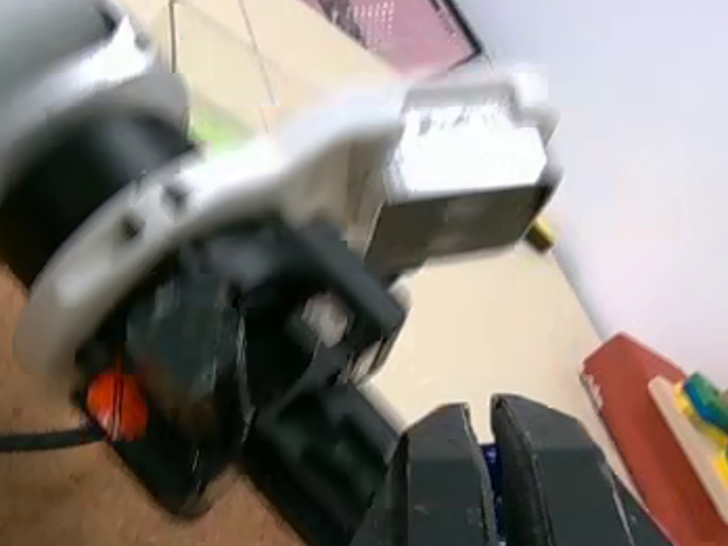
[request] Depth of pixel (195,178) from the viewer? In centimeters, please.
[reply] I'd say 15.7 centimeters.
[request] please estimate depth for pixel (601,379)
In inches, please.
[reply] 26.3 inches, roughly.
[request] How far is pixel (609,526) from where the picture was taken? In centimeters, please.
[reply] The camera is 6.8 centimeters from pixel (609,526).
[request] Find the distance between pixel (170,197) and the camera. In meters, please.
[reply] 0.156 meters or so.
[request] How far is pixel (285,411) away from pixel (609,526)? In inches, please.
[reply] My estimate is 4.0 inches.
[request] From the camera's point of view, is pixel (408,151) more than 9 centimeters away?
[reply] Yes
